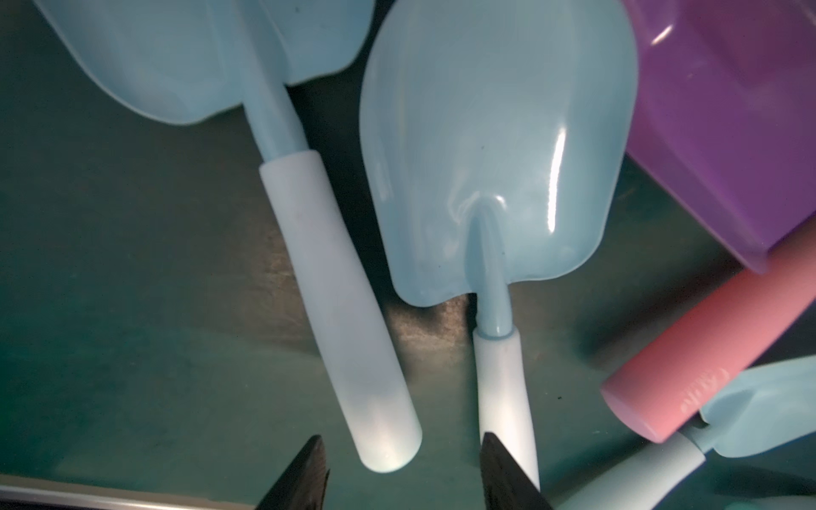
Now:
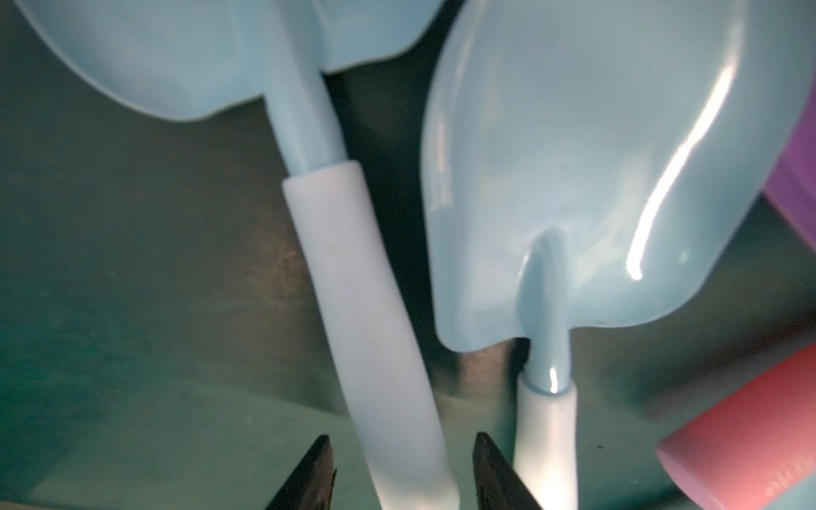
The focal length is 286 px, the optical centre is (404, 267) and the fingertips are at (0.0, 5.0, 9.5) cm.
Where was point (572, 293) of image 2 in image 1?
[508, 252]
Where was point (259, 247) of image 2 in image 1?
[248, 228]
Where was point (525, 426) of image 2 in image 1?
[482, 371]
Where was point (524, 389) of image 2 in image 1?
[477, 339]
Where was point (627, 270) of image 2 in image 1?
[546, 227]
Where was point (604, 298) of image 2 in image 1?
[533, 254]
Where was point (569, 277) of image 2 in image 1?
[502, 238]
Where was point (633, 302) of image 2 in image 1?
[555, 255]
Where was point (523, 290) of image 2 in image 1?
[467, 253]
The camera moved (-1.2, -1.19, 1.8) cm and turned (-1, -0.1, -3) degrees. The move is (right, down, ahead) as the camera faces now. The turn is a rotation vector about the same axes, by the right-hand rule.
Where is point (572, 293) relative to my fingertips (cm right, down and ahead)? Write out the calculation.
Same point in image 1: (508, 252)
Lens distortion: small
Without the rotation = (508, 252) rotated by (1, 0.1, 3) degrees = (509, 252)
Parallax in x = 509 − 572 = -63 px
Pixels from centre = 509 − 404 = 105 px
Depth = (focal length × move right − pixels from centre × move ahead) / parallax = (286 × (-1.2) − 105 × 1.8) / (-63) = (-343.2 − 189) / (-63) = -532.2 / (-63) = 8.4 cm
Right of the camera = (x − centre x) × depth / focal length = (572 − 404) × 8.4 / 286 = 4.9 cm
Down from the camera = (y − centre y) × depth / focal length = (293 − 267) × 8.4 / 286 = 0.8 cm
From the fingertips = (right, down, depth) − fingertips = (4.9, 0.8, 8.4) − (0.0, 5.0, 9.5) = (4.9, -4.2, -1.1) cm
If I closed now, would that point be between the fingertips? no
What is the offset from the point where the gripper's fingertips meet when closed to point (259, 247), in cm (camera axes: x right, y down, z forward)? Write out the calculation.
Same point in image 1: (248, 228)
Lens distortion: small
Without the rotation = (248, 228) rotated by (1, 0.1, 3) degrees = (251, 215)
Parallax in y = 215 − 247 = -32 px
Pixels from centre = 215 − 267 = -52 px
Depth = (focal length × move down − pixels from centre × move ahead) / parallax = (286 × (-1.19) − (-52) × 1.8) / (-32) = (-340.34 − (-93.6)) / (-32) = -246.74 / (-32) = 7.7 cm
Right of the camera = (x − centre x) × depth / focal length = (259 − 404) × 7.7 / 286 = -3.9 cm
Down from the camera = (y − centre y) × depth / focal length = (247 − 267) × 7.7 / 286 = -0.5 cm
From the fingertips = (right, down, depth) − fingertips = (-3.9, -0.5, 7.7) − (0.0, 5.0, 9.5) = (-3.9, -5.5, -1.8) cm
If I closed now, would that point be between the fingertips? no
